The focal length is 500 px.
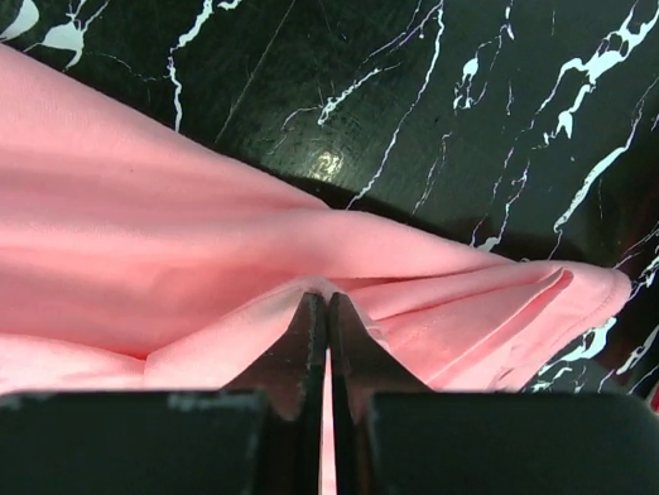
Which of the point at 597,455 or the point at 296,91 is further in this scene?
the point at 296,91

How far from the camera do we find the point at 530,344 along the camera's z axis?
0.25 metres

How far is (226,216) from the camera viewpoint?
0.16m

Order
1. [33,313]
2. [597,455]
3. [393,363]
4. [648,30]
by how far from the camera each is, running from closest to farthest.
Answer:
[597,455] < [393,363] < [33,313] < [648,30]

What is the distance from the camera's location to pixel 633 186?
24.0 cm

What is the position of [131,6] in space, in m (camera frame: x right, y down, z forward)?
(-0.054, -0.065, 0.133)

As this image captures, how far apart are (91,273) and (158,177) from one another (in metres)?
0.04

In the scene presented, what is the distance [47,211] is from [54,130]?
0.079ft

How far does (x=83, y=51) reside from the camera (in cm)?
13.3

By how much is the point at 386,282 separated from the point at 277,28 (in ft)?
0.35

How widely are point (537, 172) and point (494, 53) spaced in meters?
0.06

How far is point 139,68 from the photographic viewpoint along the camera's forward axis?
0.461 ft

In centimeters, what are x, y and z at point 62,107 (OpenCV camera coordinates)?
(-7.2, -3.8, 13.2)

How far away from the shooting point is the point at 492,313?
0.22m

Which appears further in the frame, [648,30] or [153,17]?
[648,30]

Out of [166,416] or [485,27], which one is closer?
[166,416]

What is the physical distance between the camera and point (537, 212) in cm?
22.5

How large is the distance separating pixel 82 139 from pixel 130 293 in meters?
0.05

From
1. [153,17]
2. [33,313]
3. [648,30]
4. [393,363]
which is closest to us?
[393,363]

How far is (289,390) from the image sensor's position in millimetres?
79

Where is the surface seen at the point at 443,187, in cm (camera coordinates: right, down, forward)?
(4.6, -2.4, 19.9)

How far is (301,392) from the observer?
78mm

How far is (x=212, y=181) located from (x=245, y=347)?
6.3cm
